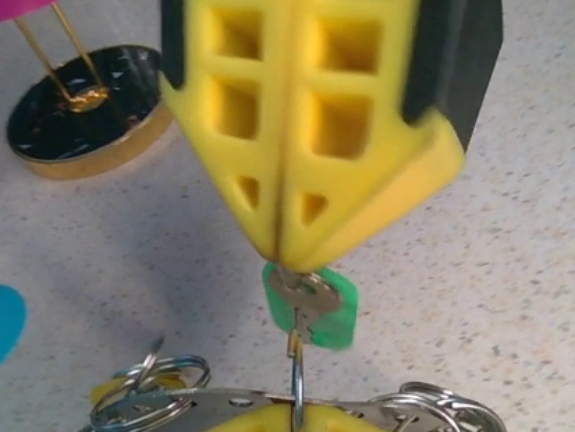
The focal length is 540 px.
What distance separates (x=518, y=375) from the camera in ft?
0.880

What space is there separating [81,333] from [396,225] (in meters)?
0.213

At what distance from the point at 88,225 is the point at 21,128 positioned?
0.423 ft

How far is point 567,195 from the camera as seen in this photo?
328 millimetres

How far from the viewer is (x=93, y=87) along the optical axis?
480mm

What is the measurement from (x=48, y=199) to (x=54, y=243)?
0.050m

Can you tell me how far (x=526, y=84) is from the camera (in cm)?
39.6

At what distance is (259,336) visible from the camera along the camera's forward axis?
0.316 m

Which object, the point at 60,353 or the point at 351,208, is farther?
the point at 60,353

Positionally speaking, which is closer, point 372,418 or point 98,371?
point 372,418

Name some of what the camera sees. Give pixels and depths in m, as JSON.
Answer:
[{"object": "green key", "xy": [332, 315], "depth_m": 0.114}]

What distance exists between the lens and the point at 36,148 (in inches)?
17.53

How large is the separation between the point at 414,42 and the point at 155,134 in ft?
1.297

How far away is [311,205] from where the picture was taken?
9.2 centimetres

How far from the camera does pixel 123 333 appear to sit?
338mm

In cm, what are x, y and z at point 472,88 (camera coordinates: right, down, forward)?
(3.1, -2.2, 9.2)

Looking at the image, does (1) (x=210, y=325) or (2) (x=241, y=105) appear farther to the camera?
(1) (x=210, y=325)

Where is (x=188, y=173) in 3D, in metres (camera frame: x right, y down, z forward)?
(-0.075, -0.032, 0.417)
